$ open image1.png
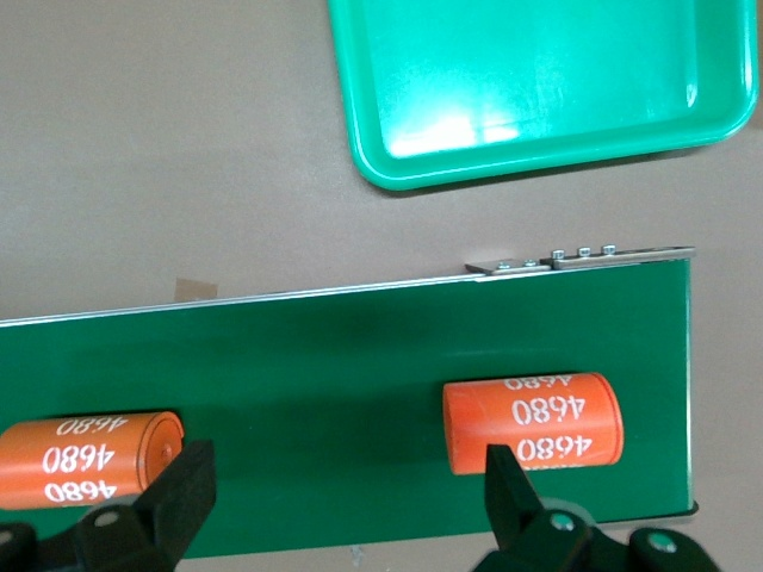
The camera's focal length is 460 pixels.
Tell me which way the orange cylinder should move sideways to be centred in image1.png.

left

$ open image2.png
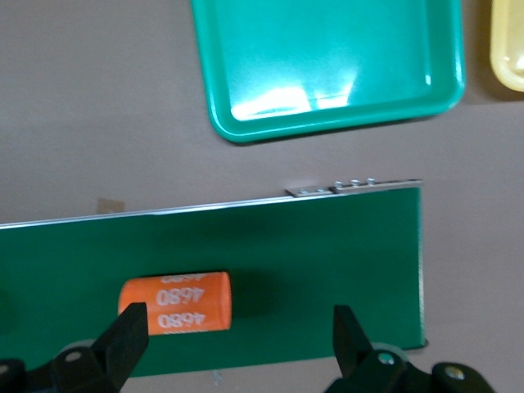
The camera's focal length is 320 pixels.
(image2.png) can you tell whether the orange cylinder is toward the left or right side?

left

